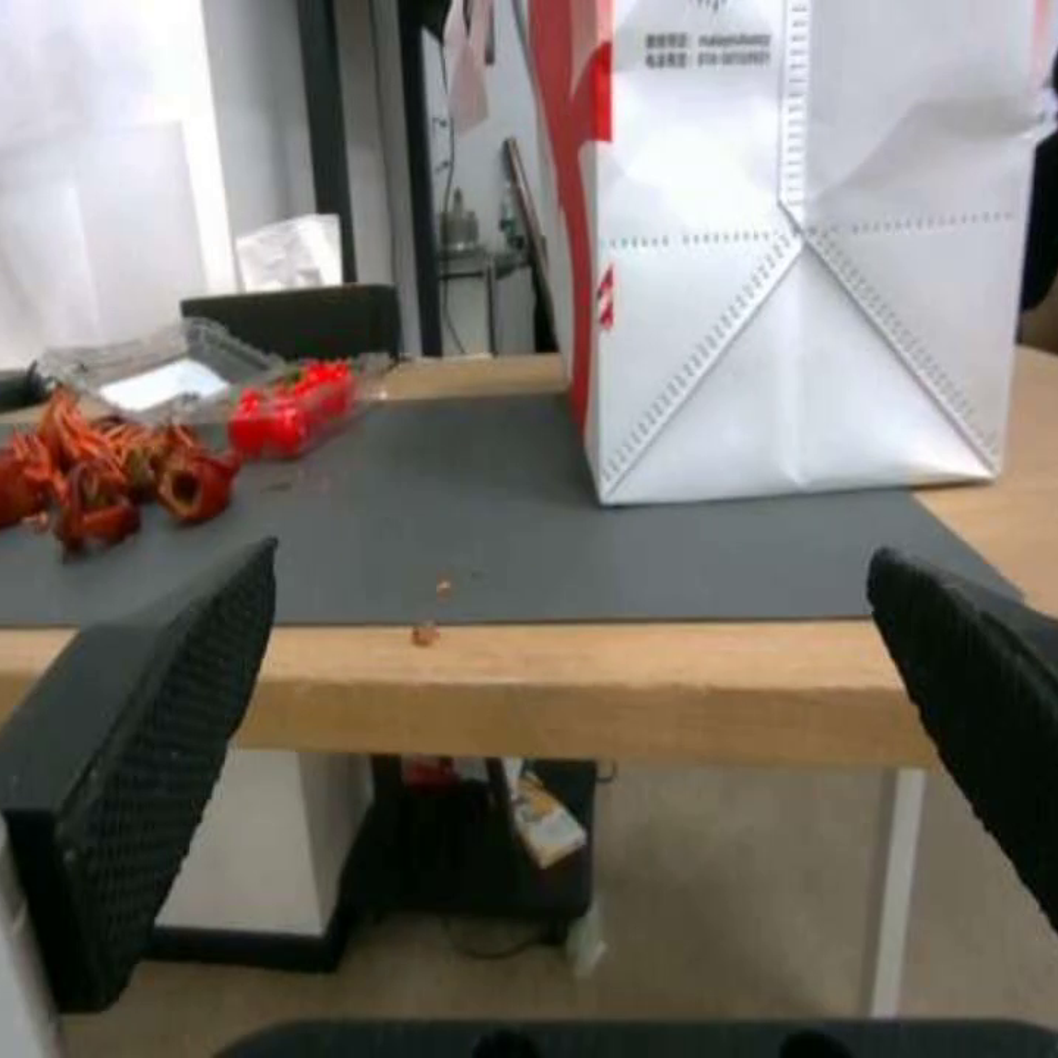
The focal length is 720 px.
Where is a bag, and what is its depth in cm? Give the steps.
Location: (801, 265)
Endpoints: (589, 252), (1023, 252)
Size in the image = 1023 - 589 = 434 px
Real size ≈ 18.9 cm
Depth = focal length * real size / size in the image = 720 * 18.9 / 434 = 31.4 cm
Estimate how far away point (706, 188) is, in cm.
31.6
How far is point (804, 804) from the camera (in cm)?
142.6
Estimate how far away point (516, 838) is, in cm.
122.1
